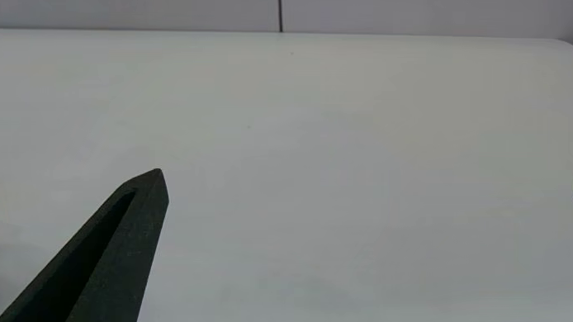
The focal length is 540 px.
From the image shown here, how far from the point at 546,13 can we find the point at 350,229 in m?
0.416

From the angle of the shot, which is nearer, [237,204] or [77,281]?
[77,281]

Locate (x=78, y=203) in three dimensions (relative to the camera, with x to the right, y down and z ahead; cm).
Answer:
(-17.1, 3.6, 45.2)

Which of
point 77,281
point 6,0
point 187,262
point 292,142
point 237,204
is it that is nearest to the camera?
point 77,281

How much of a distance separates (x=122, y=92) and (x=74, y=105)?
0.051m

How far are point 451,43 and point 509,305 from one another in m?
0.409

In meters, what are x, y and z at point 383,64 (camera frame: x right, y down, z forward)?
(0.114, -0.111, 0.624)

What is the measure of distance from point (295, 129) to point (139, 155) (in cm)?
14.7

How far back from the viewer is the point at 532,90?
0.561 metres

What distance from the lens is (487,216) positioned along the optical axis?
0.407 meters

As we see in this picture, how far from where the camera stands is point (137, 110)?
56.8 cm

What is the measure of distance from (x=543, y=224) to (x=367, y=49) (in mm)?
335

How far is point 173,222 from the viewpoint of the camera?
1.394 ft

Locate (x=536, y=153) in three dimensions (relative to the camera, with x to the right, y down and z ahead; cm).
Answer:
(22.6, -0.7, 47.0)

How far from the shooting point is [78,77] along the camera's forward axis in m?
0.630

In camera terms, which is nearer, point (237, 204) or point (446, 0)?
point (237, 204)

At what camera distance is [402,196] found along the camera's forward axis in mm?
432

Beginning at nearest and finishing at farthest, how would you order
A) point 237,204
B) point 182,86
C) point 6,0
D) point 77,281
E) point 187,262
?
point 77,281 < point 187,262 < point 237,204 < point 182,86 < point 6,0

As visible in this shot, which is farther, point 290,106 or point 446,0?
point 446,0

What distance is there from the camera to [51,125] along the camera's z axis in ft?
1.813

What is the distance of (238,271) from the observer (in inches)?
14.84

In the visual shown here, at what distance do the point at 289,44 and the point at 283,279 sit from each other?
38.2cm

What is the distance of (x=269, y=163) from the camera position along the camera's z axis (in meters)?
0.481
